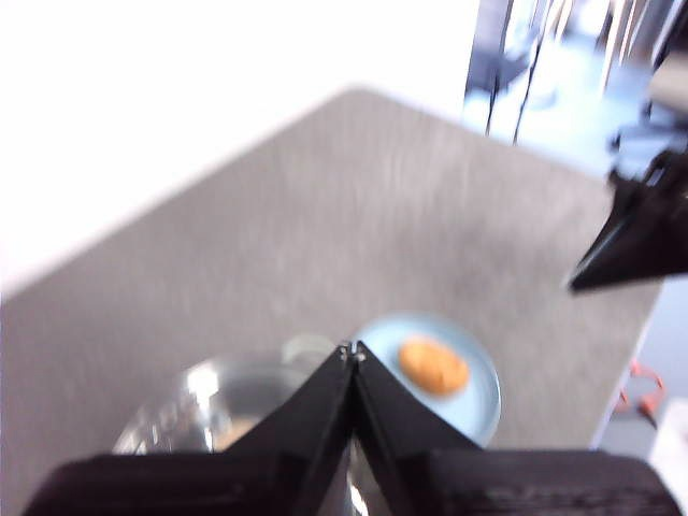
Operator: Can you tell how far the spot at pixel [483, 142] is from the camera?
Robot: 1.042 meters
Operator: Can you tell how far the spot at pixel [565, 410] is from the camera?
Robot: 0.618 meters
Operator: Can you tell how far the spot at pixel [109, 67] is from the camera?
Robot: 0.735 meters
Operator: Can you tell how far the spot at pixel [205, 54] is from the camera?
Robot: 0.862 meters
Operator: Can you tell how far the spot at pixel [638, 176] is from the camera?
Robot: 0.368 meters
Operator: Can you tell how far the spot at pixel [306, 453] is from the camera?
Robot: 0.076 meters
